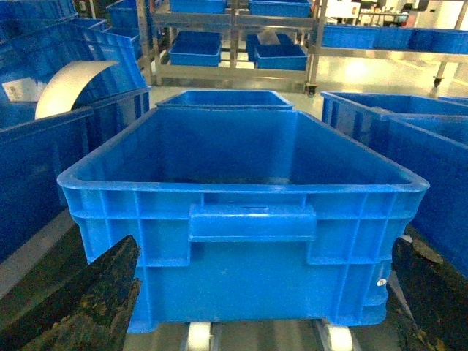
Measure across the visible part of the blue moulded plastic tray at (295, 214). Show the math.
True size: about 29.8 cm
Endpoints: (76, 222), (415, 211)
Size in the image = sqrt((415 - 76)^2 + (222 - 211)^2) = 339 px
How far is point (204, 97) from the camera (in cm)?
102.5
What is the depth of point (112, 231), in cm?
24.8
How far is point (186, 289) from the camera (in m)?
0.280
